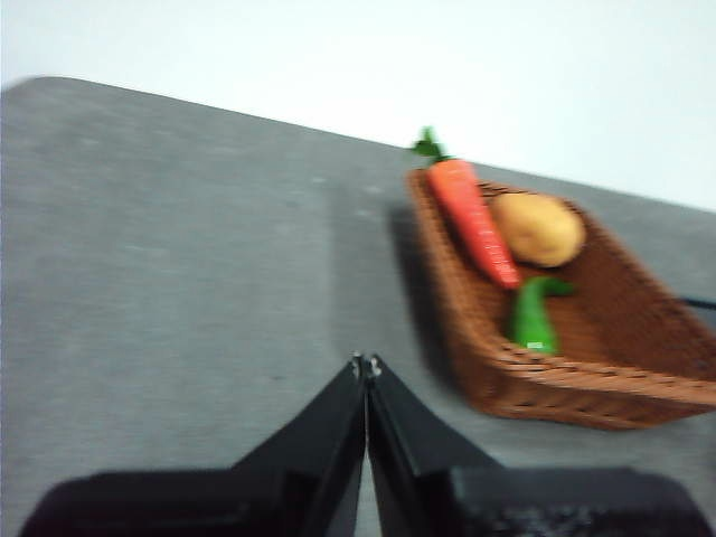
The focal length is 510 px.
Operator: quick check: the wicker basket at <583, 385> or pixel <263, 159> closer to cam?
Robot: the wicker basket at <583, 385>
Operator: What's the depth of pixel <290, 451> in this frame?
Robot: around 8.4 cm
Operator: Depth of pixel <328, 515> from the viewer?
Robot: around 8.1 cm
